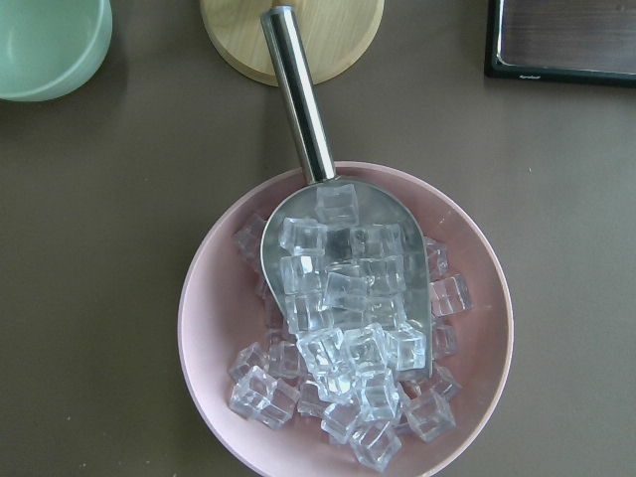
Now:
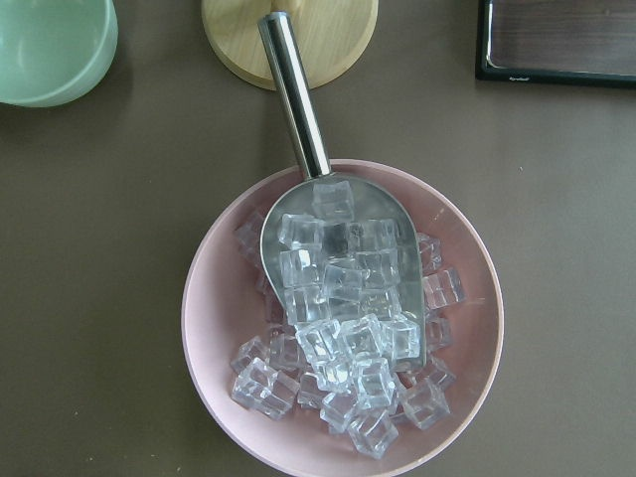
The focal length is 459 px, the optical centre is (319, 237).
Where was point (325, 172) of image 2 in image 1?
[330, 176]
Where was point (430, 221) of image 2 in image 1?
[437, 225]
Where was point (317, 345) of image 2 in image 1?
[319, 354]
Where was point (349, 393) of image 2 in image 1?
[351, 403]
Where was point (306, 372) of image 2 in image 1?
[307, 380]
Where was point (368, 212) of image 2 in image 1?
[373, 216]
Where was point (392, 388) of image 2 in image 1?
[396, 399]
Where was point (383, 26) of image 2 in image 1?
[389, 20]
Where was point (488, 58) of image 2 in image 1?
[498, 54]
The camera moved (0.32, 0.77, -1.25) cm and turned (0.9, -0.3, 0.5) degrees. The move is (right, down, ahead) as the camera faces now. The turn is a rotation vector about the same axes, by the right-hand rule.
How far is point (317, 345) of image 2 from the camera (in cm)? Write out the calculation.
In image 1: (319, 354)
Lens distortion: small
Corrected for the turn = (319, 354) rotated by (-0.9, 0.3, -0.5) degrees = (322, 362)
Parallax in y = 362 - 345 = 17 px
Pixels from centre = 362 - 237 = 125 px
Depth = (focal length * move down - pixels from centre * move ahead) / parallax = (459 * 0.77 - 125 * (-1.25)) / 17 = (353.43 - (-156.25)) / 17 = 509.68 / 17 = 30.0 cm
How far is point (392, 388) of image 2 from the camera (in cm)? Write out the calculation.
In image 1: (396, 399)
Lens distortion: small
Corrected for the turn = (396, 399) rotated by (-0.9, 0.3, -0.5) degrees = (400, 407)
Parallax in y = 407 - 388 = 19 px
Pixels from centre = 407 - 237 = 170 px
Depth = (focal length * move down - pixels from centre * move ahead) / parallax = (459 * 0.77 - 170 * (-1.25)) / 19 = (353.43 - (-212.5)) / 19 = 565.93 / 19 = 29.8 cm
